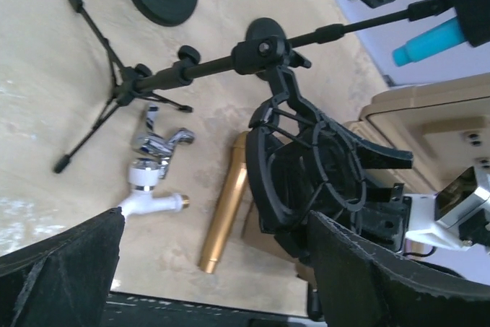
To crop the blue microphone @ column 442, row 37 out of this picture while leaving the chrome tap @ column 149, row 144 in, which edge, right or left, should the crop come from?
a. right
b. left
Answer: a
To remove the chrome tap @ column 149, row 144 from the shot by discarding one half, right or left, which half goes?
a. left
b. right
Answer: a
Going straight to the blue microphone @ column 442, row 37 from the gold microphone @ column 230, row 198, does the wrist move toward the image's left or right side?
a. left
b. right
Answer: b
